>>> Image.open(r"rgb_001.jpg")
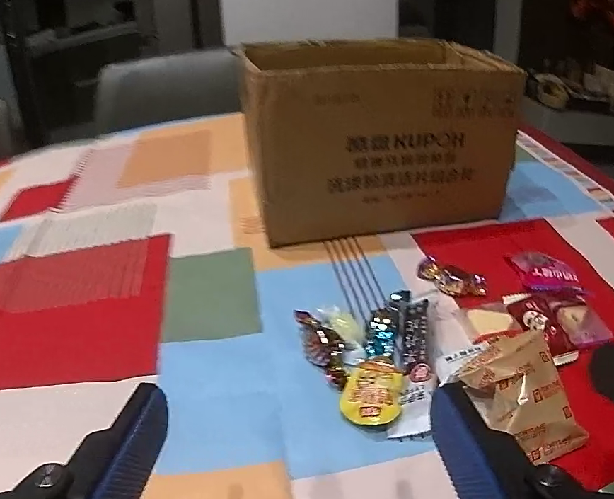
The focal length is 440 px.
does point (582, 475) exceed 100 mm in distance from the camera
yes
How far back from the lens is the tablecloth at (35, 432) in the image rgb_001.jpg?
218 mm
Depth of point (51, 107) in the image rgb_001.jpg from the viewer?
2962 mm
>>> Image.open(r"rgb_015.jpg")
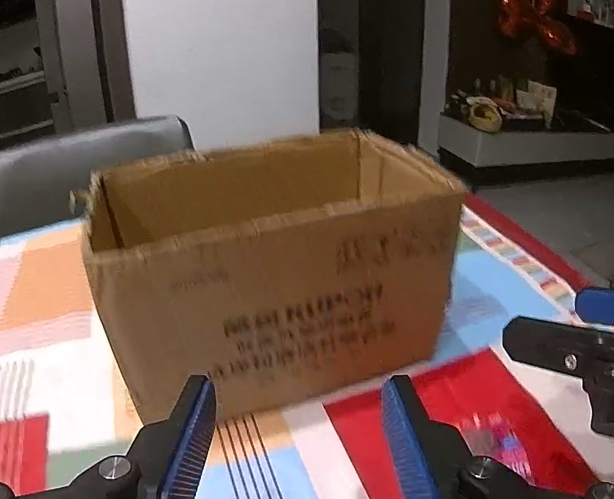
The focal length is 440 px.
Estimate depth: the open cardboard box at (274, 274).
237 mm
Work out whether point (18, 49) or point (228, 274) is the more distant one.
point (18, 49)
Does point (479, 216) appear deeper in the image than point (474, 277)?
yes
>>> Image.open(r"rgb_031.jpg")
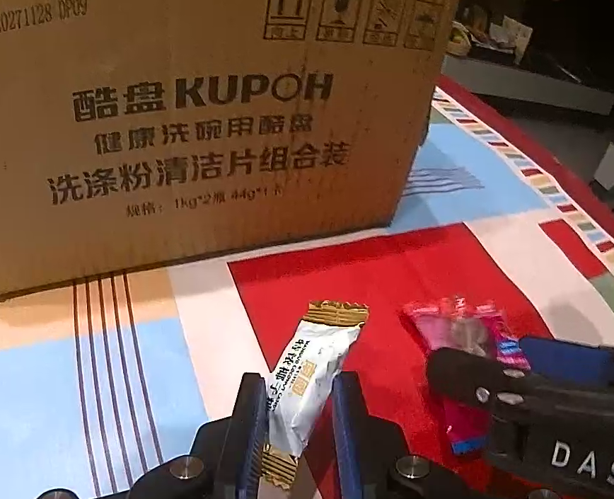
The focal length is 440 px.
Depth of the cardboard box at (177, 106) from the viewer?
153 mm
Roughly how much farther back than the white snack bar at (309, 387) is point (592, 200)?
224 mm
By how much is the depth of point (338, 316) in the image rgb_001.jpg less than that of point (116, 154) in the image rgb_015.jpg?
341 mm
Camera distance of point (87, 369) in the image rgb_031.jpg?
161 mm
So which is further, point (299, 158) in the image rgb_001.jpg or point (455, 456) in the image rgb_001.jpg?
point (299, 158) in the image rgb_001.jpg
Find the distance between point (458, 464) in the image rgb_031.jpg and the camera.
153 mm
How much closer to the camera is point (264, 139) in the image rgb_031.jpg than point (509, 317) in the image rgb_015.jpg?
205 mm
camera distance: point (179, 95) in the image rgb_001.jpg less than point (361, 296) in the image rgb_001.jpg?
no
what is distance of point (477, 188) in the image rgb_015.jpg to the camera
2401 mm
